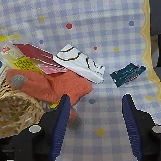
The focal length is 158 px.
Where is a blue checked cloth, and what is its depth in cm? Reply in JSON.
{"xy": [93, 141], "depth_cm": 23.7}
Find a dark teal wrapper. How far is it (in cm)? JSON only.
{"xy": [126, 74], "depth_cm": 36.9}
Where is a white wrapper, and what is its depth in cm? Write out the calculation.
Location: (81, 64)
Opposite edges: (59, 51), (103, 76)
Size in the image = sqrt((103 - 59)^2 + (76 - 51)^2) = 51 px
Real size ≈ 12.1 cm
Depth = focal length * real size / size in the image = 158 * 12.1 / 51 = 37.5 cm
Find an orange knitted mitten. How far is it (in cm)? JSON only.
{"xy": [55, 84], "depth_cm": 29.8}
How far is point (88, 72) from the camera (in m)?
0.365
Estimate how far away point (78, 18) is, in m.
0.382
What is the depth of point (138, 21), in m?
0.391
